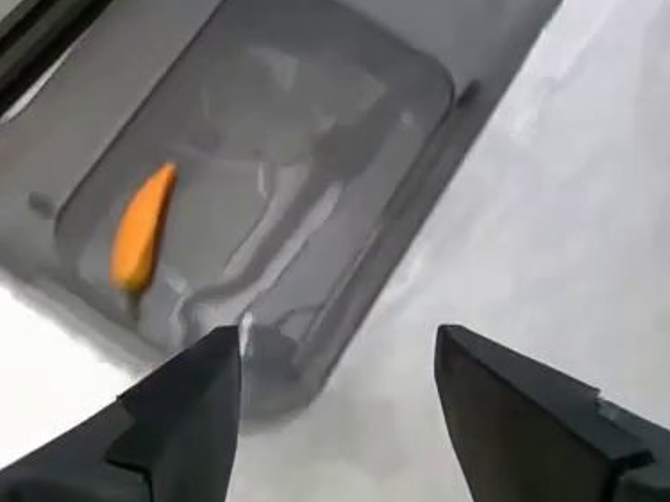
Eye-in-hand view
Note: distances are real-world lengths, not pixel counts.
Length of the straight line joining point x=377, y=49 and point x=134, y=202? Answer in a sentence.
It's about 5.2 in.
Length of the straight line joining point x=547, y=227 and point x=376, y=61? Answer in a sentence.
It's about 4.2 in.
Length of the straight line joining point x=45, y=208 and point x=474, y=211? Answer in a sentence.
It's about 7.2 in.
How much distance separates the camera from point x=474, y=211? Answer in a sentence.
I'd say 10.3 in.
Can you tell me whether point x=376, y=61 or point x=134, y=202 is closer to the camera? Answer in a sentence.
I'd say point x=134, y=202.
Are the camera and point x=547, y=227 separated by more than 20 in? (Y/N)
N
